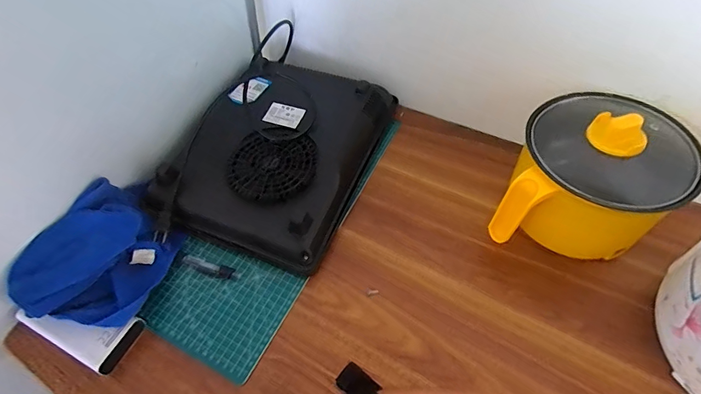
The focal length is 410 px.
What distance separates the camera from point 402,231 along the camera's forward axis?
1.803 feet

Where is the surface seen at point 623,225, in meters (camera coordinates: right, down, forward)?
(0.311, 0.032, 0.476)

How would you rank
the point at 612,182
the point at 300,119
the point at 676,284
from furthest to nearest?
the point at 300,119
the point at 612,182
the point at 676,284

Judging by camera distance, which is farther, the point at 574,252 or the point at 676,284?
the point at 574,252

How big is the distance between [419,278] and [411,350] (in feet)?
0.288

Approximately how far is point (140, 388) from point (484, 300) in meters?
0.406

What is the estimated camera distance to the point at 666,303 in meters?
0.426

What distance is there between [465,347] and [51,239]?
507 millimetres

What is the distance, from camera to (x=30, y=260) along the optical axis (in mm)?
467

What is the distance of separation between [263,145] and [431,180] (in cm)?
25.3

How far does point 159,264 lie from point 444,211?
0.387 meters

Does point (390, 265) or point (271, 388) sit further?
point (390, 265)

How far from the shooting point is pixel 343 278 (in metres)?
0.509

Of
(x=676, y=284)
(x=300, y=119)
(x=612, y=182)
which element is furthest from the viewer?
(x=300, y=119)

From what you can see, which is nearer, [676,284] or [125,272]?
[676,284]

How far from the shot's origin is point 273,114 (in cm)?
61.1

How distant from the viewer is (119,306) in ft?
1.525

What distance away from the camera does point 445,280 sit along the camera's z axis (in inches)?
19.85

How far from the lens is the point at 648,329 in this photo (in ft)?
1.469

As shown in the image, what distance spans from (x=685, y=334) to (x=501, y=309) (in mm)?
163

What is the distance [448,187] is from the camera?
604 millimetres

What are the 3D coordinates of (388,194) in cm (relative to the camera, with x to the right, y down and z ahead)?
(5.5, -0.4, 59.0)

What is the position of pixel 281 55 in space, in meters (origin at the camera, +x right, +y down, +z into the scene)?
(-0.130, -0.266, 0.754)
